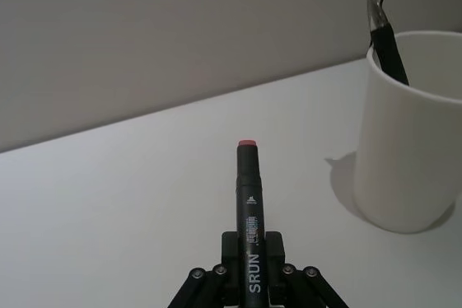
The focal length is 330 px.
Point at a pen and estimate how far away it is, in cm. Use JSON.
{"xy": [249, 207], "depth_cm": 17.9}
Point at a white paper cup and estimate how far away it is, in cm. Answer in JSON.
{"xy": [422, 140], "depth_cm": 16.5}
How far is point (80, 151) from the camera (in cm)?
31.2
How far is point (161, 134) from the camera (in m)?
0.327
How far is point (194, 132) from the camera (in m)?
0.330
